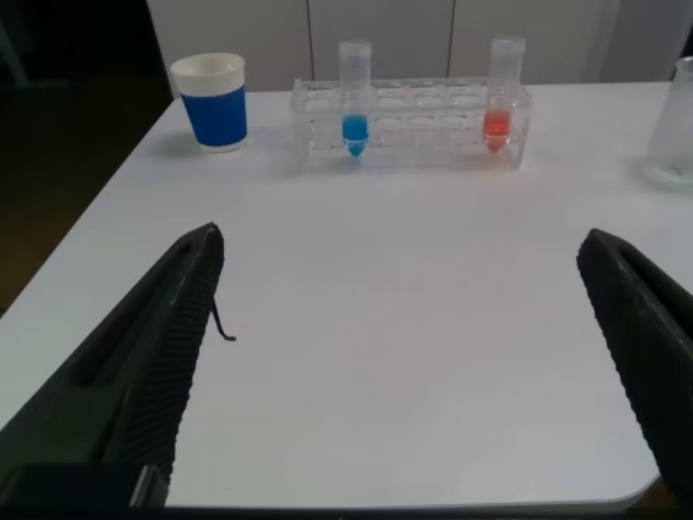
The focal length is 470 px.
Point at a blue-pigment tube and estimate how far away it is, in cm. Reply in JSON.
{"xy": [354, 48], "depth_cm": 45.3}
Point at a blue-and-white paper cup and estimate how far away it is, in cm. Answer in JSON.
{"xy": [207, 72], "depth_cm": 52.1}
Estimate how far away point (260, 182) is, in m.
0.48
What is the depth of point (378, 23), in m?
1.30
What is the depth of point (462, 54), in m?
1.33
